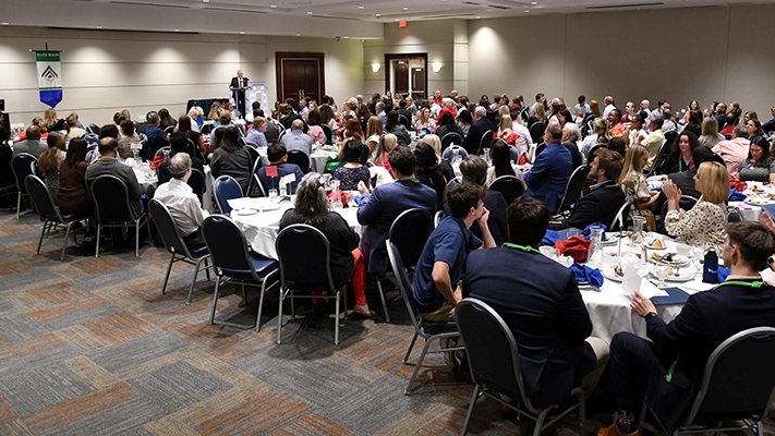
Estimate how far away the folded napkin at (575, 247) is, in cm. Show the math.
Edge pixels: (555, 245), (591, 245)
Physical size ≈ 20.8 cm
Size in pixels = 591 − 555 = 36 px
Focal length ≈ 670 px
Depth = focal length × physical size / size in pixels = 670 × 20.8 / 36 = 387.1 cm
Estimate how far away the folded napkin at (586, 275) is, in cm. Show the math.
Edge pixels: (569, 268), (604, 278)
Physical size ≈ 19.1 cm
Size in pixels = √((604 − 569)² + (278 − 268)²) = 36 px
Depth = focal length × physical size / size in pixels = 670 × 19.1 / 36 = 355.5 cm
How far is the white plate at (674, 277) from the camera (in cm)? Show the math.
Edge pixels: (648, 275), (694, 278)
Physical size ≈ 24.6 cm
Size in pixels = √((694 − 648)² + (278 − 275)²) = 46 px
Depth = focal length × physical size / size in pixels = 670 × 24.6 / 46 = 358.3 cm
